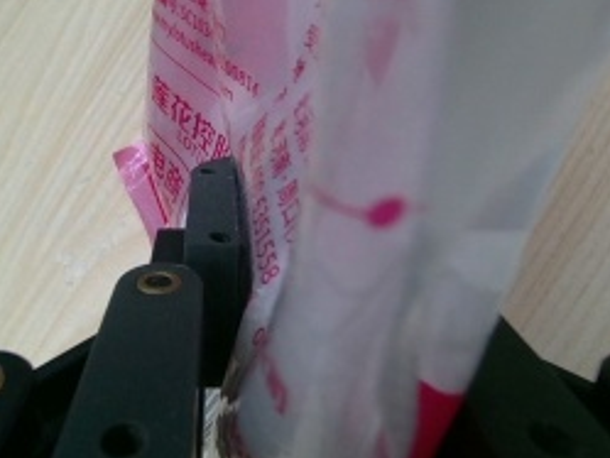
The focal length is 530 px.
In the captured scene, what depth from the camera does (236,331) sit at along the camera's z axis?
88 mm

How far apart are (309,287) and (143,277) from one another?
0.03m

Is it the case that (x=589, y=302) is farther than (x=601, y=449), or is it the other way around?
(x=589, y=302)

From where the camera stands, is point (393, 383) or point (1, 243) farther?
point (1, 243)

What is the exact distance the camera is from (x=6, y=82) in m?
0.24

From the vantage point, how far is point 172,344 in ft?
0.21

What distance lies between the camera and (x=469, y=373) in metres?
0.06

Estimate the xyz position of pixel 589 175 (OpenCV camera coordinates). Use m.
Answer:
(0.065, -0.013, 0.133)

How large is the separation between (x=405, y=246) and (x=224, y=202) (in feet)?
0.15

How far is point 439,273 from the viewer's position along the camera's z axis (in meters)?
0.06

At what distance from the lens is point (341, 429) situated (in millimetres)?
67

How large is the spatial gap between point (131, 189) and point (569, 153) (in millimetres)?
134

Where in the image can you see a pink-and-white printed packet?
[287, 155]

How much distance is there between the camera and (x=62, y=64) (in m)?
0.22

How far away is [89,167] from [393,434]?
16.7 centimetres

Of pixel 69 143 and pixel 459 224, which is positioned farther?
pixel 69 143

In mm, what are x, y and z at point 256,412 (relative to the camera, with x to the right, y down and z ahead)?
(-7, 24, 71)

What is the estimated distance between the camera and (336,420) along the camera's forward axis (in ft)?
0.22
